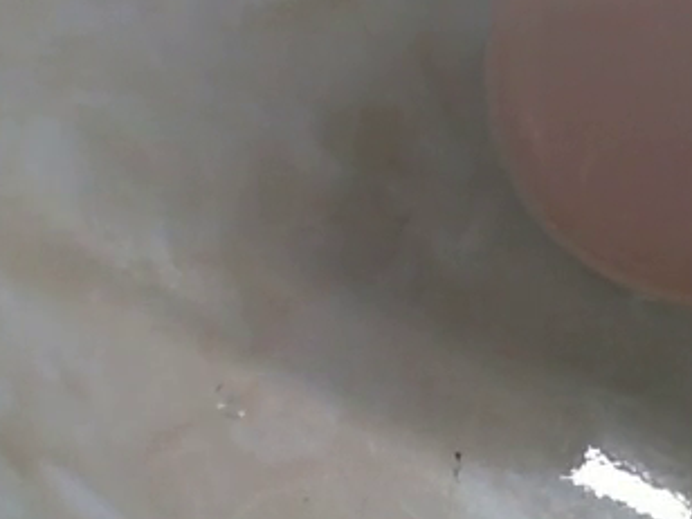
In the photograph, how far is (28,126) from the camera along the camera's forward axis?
0.480 ft

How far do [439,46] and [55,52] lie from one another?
0.06m

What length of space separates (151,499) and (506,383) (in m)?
0.07

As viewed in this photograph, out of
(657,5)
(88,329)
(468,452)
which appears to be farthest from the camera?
(88,329)

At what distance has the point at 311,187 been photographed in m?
0.12

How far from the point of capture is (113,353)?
14.7 cm

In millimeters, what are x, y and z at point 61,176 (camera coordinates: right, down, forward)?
(-46, -13, 145)

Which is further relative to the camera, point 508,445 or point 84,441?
point 84,441

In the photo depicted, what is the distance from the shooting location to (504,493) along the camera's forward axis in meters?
0.12

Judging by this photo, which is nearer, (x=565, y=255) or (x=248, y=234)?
(x=565, y=255)

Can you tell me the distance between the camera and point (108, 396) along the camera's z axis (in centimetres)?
15.0

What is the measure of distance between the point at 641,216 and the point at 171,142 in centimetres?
6.9

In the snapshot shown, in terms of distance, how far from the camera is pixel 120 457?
0.496 feet

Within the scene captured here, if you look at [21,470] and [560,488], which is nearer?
[560,488]

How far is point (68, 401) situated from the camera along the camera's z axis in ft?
0.51

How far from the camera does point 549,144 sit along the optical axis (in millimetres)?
108

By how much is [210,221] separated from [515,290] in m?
0.05

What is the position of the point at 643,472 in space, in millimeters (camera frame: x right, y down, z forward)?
(38, 27, 110)

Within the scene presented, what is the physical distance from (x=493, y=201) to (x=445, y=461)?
0.04 meters

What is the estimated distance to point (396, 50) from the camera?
4.53 inches

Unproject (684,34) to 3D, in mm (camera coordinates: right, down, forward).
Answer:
(38, -25, 99)

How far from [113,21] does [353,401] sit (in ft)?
0.22

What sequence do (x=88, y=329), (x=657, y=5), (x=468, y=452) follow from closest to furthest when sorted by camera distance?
(x=657, y=5) → (x=468, y=452) → (x=88, y=329)
